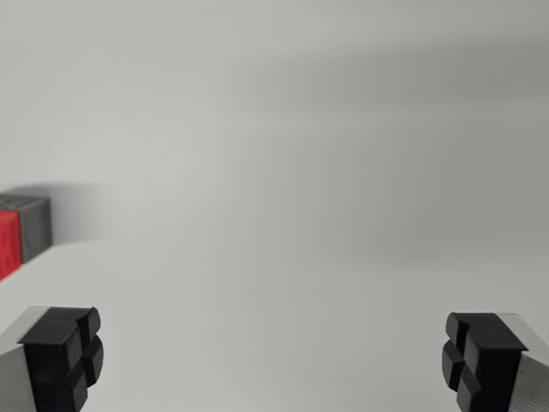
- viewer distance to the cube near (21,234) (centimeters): 40.0
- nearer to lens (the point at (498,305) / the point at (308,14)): point at (308,14)
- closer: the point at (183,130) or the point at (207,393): point at (183,130)
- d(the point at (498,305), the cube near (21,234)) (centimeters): 48.1
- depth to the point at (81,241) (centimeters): 45.6
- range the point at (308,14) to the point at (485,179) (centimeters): 23.5
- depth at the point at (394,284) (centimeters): 46.3
